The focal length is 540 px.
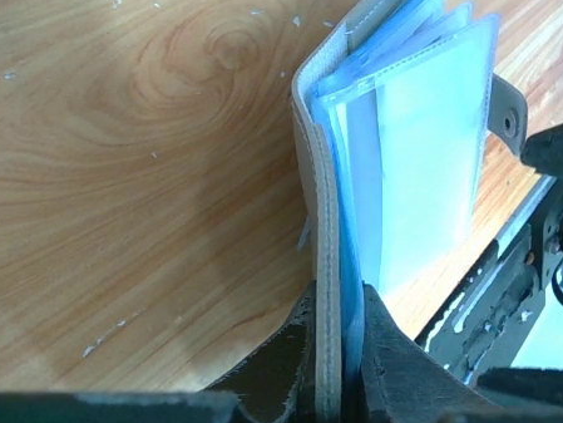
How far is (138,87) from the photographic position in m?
0.130

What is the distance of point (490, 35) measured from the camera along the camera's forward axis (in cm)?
14.6

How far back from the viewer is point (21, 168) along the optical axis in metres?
0.116

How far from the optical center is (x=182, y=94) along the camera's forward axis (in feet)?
0.457

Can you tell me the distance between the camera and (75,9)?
0.385 feet

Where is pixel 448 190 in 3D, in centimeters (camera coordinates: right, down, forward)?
(5.6, -0.7, 17.7)

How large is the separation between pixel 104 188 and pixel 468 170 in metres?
0.113

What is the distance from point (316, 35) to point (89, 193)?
84 millimetres

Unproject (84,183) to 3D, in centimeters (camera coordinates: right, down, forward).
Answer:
(-4.3, -0.6, 12.7)

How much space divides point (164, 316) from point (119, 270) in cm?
2.0

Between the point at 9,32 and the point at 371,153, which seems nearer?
the point at 9,32

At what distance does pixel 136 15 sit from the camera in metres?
0.127

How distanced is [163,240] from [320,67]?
2.34 inches

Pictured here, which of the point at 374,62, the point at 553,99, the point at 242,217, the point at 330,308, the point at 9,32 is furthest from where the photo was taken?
the point at 553,99

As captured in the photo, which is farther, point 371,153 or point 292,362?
point 371,153

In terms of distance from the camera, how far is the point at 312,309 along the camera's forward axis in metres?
0.116

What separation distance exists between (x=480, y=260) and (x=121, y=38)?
0.250 metres

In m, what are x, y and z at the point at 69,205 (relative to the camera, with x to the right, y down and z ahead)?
(-0.046, -0.001, 0.125)

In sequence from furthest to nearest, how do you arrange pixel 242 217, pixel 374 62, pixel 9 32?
pixel 242 217 > pixel 374 62 > pixel 9 32

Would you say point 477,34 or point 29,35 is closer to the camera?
point 29,35

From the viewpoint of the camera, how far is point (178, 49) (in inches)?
5.35

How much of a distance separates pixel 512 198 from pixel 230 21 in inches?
9.37

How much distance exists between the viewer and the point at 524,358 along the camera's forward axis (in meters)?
0.416
